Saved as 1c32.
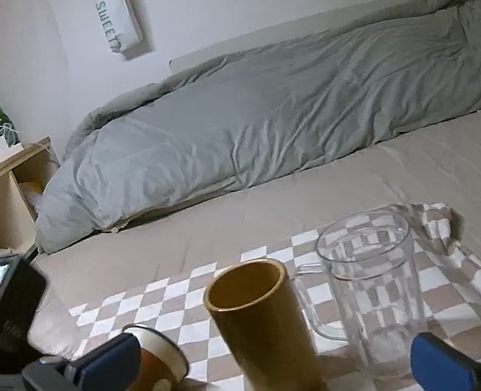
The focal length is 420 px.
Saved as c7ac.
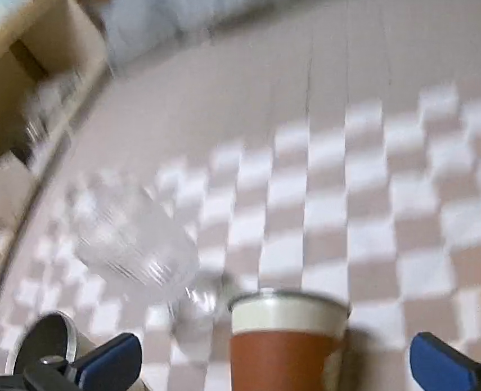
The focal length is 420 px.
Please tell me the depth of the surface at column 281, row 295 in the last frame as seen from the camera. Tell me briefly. That's 234 mm.
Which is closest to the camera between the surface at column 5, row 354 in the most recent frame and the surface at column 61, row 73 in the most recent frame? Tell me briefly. The closer one is the surface at column 5, row 354 in the most recent frame.
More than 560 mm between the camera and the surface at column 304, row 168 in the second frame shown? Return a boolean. False
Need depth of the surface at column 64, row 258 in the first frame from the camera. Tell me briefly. Roughly 1121 mm.
